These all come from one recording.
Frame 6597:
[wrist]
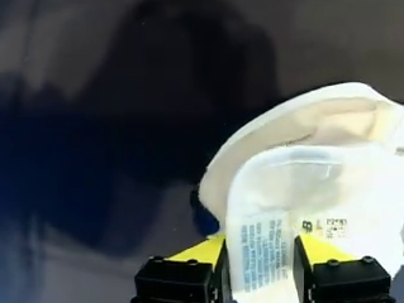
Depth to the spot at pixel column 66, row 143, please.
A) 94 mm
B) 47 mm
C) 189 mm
C)
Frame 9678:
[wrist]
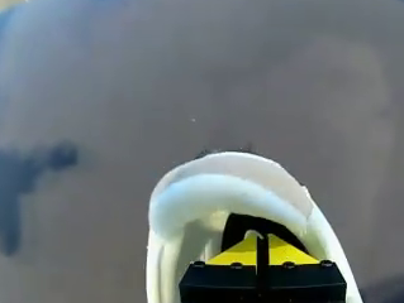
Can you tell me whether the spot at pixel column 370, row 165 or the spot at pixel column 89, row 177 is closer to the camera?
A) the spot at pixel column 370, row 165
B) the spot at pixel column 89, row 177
A)
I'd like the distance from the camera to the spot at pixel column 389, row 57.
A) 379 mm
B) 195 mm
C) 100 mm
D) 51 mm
B)
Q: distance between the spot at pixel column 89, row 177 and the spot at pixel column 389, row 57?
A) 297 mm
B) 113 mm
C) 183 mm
A)
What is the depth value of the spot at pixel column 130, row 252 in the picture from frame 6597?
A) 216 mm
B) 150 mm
A)
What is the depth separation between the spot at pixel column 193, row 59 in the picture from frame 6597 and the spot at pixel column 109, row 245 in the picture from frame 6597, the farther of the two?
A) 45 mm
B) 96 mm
A)
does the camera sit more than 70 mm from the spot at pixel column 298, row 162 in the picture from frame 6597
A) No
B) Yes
B)
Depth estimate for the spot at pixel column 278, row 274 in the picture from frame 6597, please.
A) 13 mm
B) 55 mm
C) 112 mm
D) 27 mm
C)
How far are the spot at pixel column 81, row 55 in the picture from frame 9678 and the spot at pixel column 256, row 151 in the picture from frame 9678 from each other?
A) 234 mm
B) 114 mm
A)
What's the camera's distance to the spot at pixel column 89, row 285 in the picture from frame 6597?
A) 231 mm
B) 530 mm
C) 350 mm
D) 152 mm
A)
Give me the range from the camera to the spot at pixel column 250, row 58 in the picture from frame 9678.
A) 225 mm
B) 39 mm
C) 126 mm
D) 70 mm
A)
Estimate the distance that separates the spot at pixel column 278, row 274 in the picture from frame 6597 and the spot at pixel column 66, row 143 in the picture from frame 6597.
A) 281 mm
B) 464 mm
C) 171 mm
C)
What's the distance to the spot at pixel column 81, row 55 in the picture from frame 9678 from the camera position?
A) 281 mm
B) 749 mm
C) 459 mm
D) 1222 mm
A)
